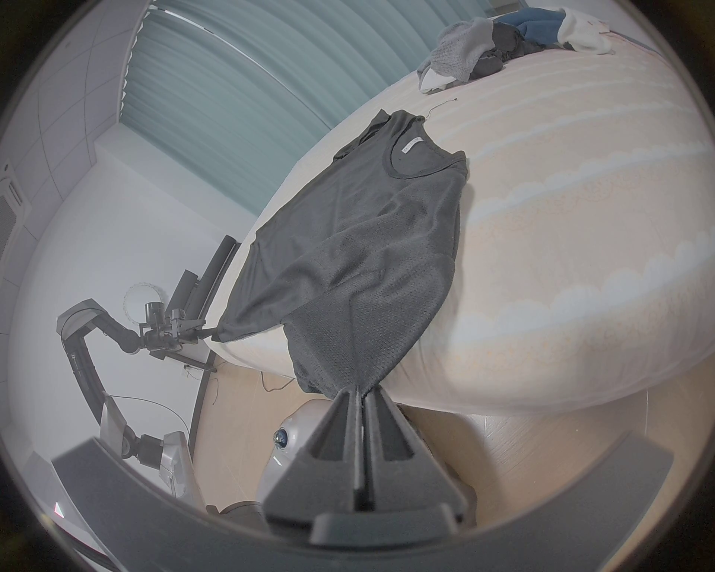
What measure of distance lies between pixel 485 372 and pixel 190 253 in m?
2.706

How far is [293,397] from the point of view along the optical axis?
806 mm

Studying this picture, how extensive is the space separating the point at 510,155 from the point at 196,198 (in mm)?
2828

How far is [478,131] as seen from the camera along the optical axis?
0.150 m

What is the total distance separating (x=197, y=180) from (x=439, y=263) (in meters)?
2.925

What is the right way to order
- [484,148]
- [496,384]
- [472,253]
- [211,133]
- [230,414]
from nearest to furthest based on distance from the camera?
1. [496,384]
2. [472,253]
3. [484,148]
4. [230,414]
5. [211,133]

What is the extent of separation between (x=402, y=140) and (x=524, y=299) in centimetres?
26.9

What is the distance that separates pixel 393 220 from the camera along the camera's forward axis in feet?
0.480

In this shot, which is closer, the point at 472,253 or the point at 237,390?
the point at 472,253

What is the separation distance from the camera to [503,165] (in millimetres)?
114

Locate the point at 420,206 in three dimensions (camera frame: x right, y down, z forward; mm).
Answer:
(49, -61, 137)

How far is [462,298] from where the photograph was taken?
0.103 metres

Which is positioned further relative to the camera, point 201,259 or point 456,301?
point 201,259

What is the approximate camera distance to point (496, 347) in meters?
0.084

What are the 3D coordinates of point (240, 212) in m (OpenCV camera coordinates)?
(-1.552, -0.970, 2.234)

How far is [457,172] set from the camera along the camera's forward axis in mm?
134

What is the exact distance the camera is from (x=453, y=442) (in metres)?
0.342

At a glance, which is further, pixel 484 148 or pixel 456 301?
pixel 484 148

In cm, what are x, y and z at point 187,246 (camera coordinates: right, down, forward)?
(-198.6, -46.5, 179.4)

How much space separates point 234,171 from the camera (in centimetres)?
181.3

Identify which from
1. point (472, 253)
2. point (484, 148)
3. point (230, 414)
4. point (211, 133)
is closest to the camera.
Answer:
point (472, 253)

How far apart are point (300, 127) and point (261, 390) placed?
208.2cm

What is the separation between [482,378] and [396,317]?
0.201 ft
